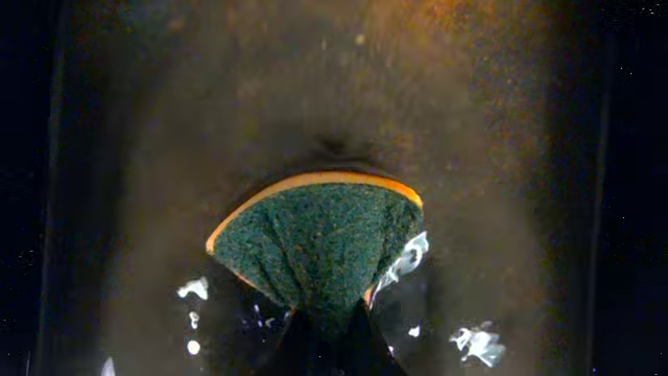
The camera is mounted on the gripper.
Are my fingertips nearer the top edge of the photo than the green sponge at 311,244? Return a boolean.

false

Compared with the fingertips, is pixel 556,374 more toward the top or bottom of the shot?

bottom

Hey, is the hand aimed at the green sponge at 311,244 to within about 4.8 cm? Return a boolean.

true

